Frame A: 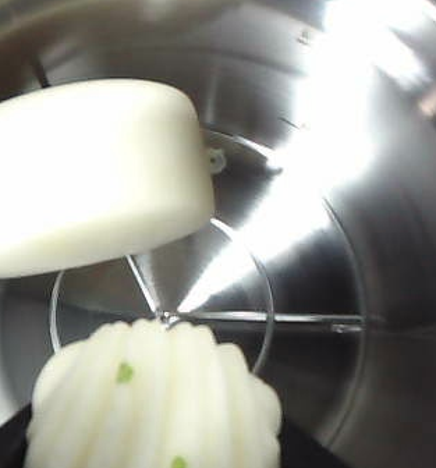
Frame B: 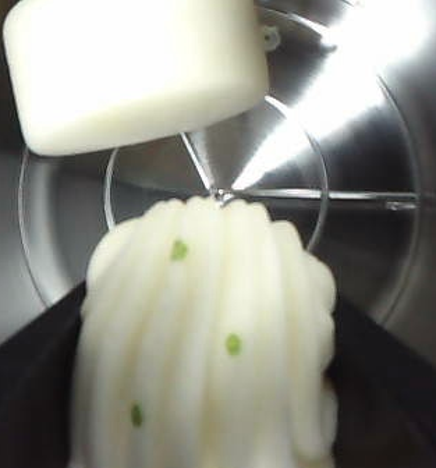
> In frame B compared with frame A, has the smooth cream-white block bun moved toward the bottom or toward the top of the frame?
toward the top
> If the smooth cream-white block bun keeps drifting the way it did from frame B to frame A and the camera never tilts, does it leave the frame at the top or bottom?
bottom
